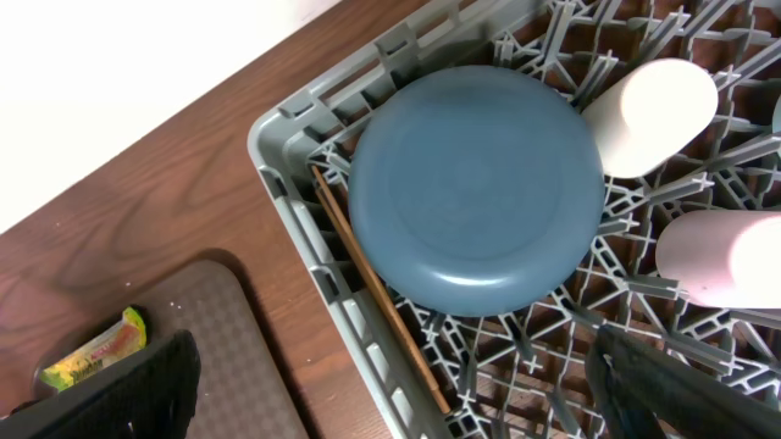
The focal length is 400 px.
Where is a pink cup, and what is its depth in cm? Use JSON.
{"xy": [720, 244], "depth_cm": 25.0}
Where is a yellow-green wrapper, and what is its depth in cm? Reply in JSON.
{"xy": [120, 342], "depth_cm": 44.3}
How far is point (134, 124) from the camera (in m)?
0.45
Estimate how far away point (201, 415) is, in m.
0.42
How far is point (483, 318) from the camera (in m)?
0.35
